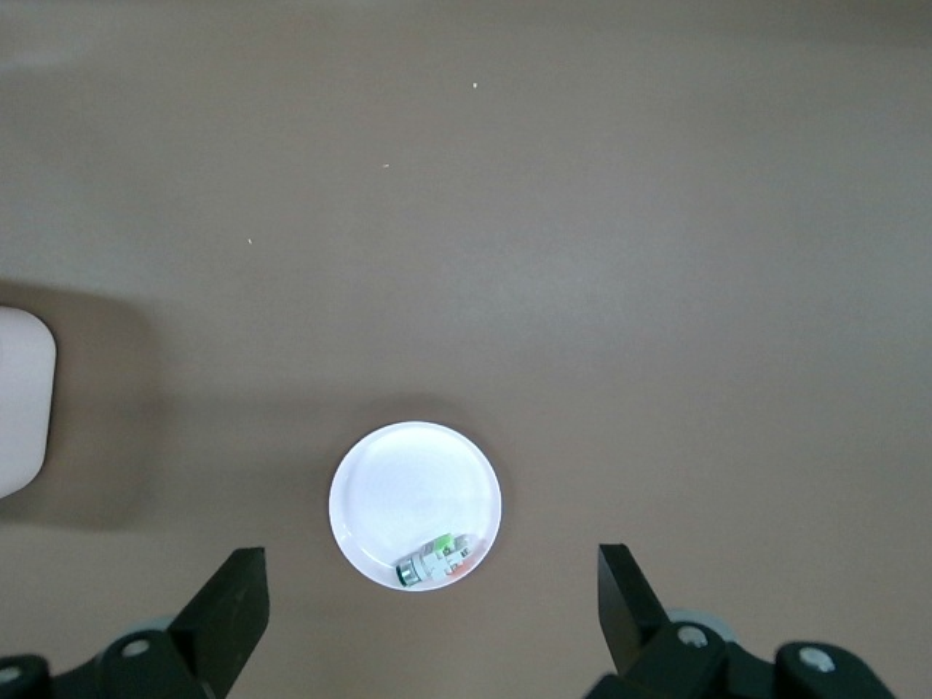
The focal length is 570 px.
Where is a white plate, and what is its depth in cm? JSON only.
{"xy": [415, 490], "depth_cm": 61.7}
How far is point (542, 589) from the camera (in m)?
0.627
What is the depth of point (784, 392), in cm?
62.6
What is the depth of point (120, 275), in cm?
60.2
